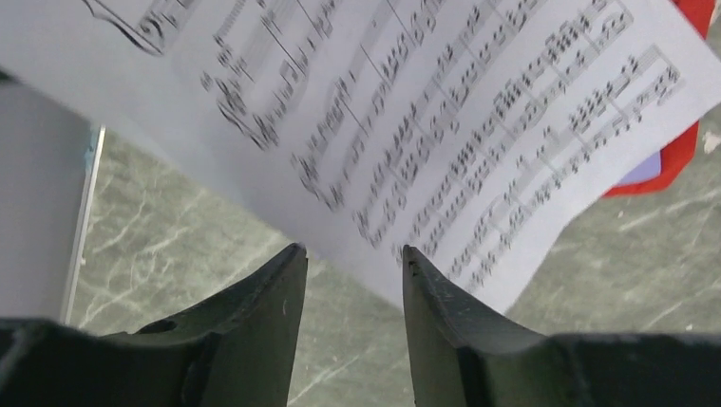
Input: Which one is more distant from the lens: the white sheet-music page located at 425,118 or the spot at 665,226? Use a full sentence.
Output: Of the white sheet-music page located at 425,118 and the spot at 665,226, the more remote from the camera is the spot at 665,226.
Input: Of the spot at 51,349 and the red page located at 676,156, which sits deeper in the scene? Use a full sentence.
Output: Of the spot at 51,349 and the red page located at 676,156, the one sitting further away is the red page located at 676,156.
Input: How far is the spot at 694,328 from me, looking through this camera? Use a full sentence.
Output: The camera is separated from the spot at 694,328 by 28.0 centimeters.
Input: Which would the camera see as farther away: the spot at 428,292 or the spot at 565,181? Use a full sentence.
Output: Comparing the spot at 565,181 and the spot at 428,292, the more distant object is the spot at 565,181.
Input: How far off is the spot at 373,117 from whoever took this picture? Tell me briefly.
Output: The depth of the spot at 373,117 is 19.7 centimeters.
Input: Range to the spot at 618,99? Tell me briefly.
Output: The scene depth at the spot at 618,99 is 21.9 centimeters.
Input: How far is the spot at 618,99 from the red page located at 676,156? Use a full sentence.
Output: The straight-line distance between the spot at 618,99 and the red page located at 676,156 is 5.1 centimeters.
